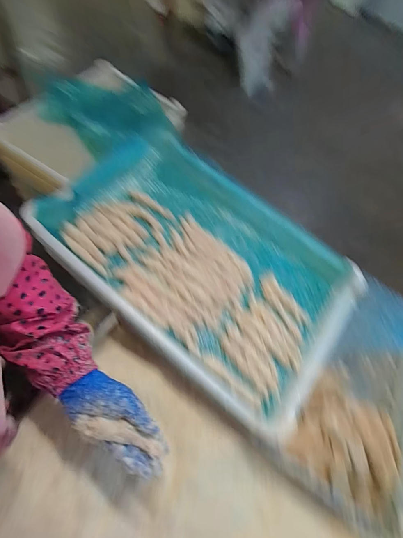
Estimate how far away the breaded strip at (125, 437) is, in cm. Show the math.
Opposite edges: (72, 421), (165, 449)
Actual span ≈ 12.3 cm
Apparent span = √((165 - 72)² + (449 - 421)²) = 97 px
Focal length ≈ 270 px
Distance = focal length × actual span / apparent span = 270 × 12.3 / 97 = 34.2 cm
